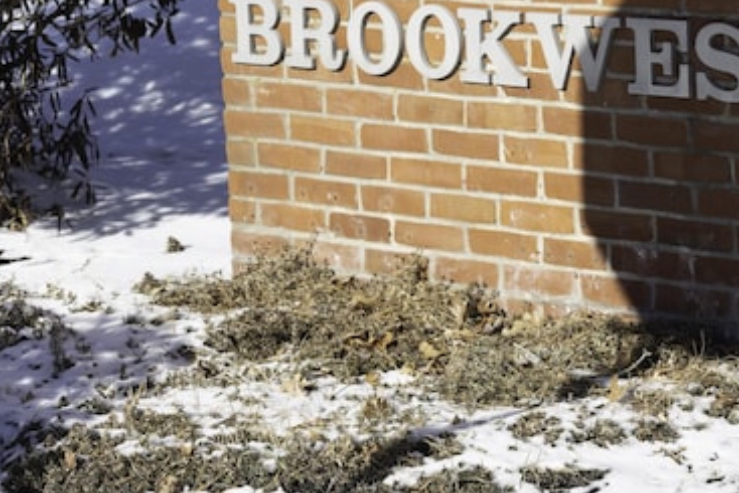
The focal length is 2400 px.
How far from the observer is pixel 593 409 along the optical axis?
6749 millimetres

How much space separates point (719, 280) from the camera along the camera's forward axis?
284 inches

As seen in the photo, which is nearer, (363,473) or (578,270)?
(363,473)

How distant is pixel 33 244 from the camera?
9125 mm

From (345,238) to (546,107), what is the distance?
1.03 meters

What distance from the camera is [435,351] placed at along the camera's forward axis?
24.3ft

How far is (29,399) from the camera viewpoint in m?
7.25

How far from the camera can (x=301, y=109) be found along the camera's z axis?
27.3 feet

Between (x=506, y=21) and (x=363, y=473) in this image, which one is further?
(x=506, y=21)

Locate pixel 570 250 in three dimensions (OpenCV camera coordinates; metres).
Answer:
(0.64, 0.01, 7.59)

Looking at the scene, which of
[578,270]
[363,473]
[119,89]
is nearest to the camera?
[363,473]

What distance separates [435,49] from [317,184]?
2.47ft

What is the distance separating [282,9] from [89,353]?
4.71 ft

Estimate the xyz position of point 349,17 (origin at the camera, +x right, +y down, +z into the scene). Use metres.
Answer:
(-0.07, -0.77, 8.08)

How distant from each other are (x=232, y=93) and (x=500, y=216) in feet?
4.14

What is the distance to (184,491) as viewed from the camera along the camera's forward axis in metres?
6.42

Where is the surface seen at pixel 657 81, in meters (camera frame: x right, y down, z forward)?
(0.87, -0.50, 7.24)

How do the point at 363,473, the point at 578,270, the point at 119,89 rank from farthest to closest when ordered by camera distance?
the point at 119,89
the point at 578,270
the point at 363,473

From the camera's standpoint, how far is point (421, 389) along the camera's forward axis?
7095 mm

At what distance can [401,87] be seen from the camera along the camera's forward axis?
7984mm

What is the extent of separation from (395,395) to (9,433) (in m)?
1.12

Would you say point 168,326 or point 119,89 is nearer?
point 168,326

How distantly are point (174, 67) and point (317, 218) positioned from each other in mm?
3876
